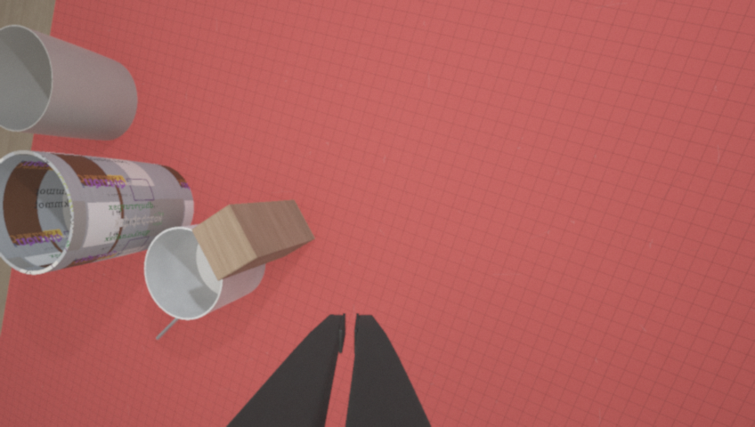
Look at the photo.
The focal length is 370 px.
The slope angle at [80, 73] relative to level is 89°.
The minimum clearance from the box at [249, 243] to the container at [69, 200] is 9.2 centimeters.
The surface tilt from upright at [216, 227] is 90°.
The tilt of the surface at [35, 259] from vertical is 1°.
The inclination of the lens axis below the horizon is 74°.
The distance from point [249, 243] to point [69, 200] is 15.7 centimeters.
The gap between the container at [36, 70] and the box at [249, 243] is 21.4 centimeters.
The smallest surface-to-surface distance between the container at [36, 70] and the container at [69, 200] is 4.7 centimeters.
